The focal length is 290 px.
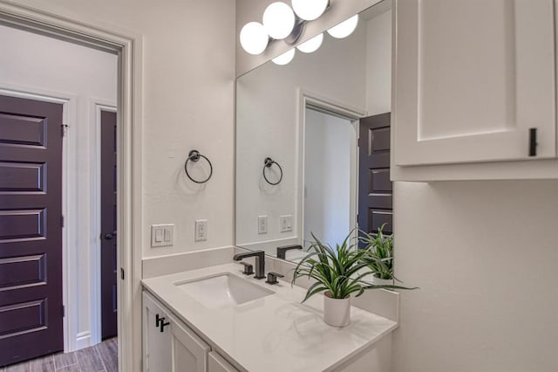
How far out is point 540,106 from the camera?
57 centimetres

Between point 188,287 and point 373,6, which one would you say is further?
point 188,287

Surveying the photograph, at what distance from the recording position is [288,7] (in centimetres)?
142

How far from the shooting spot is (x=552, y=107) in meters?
0.56

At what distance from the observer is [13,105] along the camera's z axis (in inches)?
80.4

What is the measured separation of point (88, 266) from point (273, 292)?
1818 mm

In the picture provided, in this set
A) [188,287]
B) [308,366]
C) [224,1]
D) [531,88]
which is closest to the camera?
[531,88]

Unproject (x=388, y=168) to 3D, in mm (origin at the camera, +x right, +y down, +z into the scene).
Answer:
(405, -66, 1089)

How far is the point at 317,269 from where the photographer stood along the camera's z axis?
3.35 ft

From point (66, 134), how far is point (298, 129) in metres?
1.85

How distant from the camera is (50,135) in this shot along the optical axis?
7.11 feet

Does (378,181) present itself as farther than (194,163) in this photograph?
No

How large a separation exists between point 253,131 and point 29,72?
1.74m

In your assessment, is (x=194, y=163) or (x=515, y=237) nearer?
(x=515, y=237)

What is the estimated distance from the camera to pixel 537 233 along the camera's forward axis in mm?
762

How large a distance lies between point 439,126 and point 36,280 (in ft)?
8.96

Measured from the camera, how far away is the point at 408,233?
3.32 feet

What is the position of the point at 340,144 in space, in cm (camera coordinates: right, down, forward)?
(28, -19, 132)

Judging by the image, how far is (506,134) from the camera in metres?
0.61

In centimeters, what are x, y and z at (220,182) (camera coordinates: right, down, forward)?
(-35, -2, 174)

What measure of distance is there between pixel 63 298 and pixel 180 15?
2.20 meters

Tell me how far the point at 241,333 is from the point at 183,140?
104 cm

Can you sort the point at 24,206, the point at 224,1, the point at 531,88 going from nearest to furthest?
the point at 531,88 < the point at 224,1 < the point at 24,206
